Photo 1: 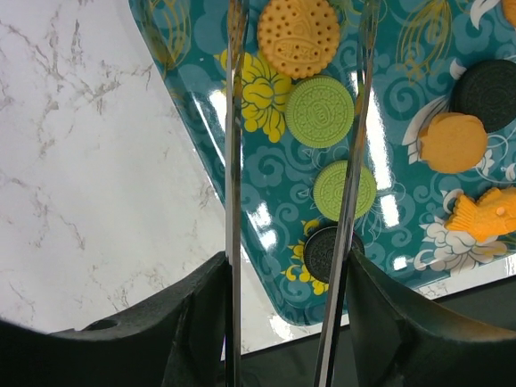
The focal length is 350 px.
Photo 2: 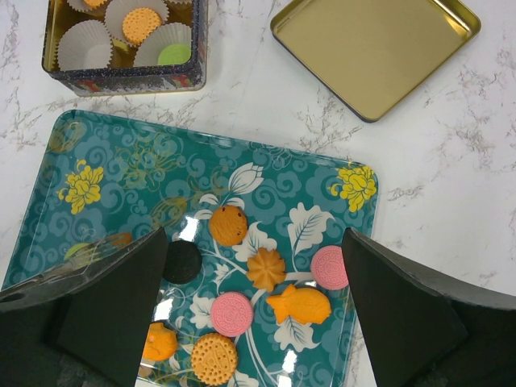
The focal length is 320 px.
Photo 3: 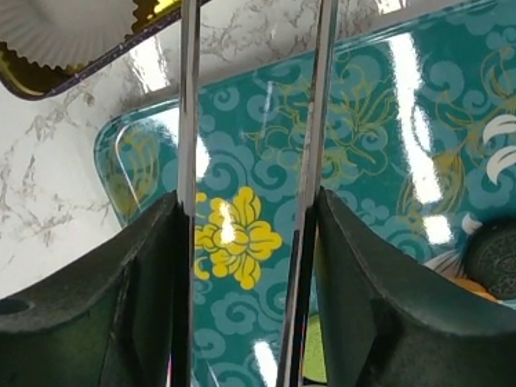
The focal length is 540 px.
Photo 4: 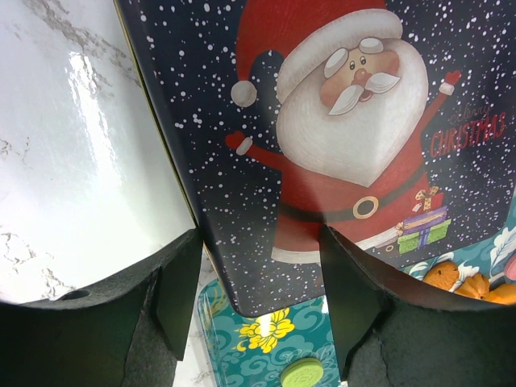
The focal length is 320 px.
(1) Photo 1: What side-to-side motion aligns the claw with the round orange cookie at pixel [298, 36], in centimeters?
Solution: 0.7 centimetres to the right
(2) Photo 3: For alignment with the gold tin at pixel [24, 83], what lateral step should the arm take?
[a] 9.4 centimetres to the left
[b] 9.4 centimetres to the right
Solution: a
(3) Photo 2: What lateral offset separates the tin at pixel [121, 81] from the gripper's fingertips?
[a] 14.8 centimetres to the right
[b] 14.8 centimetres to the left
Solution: b
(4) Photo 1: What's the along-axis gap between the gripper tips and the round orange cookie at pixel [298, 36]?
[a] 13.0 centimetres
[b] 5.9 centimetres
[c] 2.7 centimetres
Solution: a
